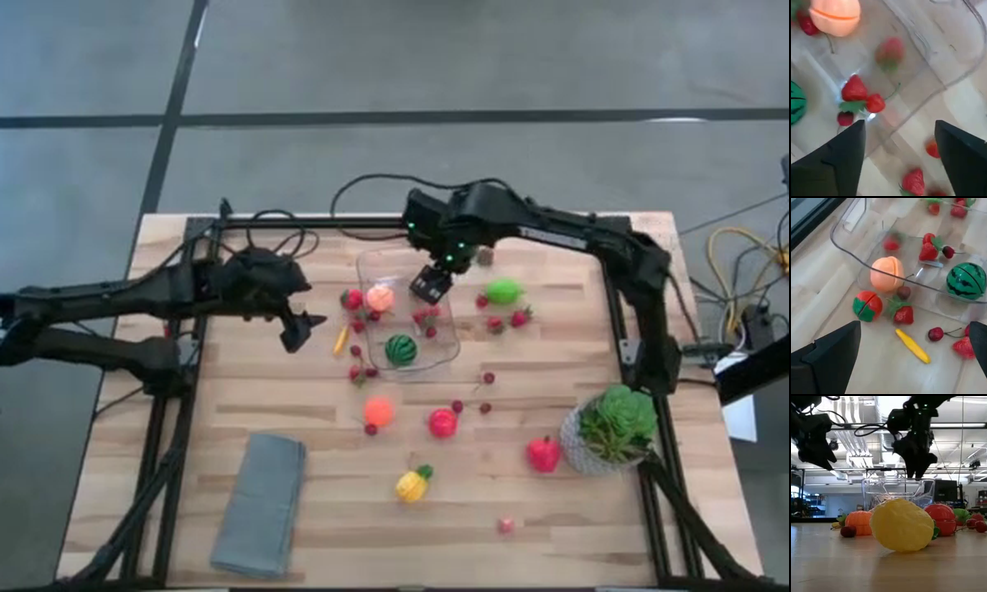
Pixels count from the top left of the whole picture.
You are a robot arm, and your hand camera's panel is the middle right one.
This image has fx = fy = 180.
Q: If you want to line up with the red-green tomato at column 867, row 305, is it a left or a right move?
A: Left.
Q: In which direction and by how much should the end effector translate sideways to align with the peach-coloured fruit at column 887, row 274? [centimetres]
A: Left by 2.9 cm.
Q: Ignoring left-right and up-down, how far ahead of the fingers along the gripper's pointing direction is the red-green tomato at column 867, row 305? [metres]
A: Around 0.134 m.
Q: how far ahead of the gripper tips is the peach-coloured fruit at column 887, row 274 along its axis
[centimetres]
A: Around 16.1 cm.
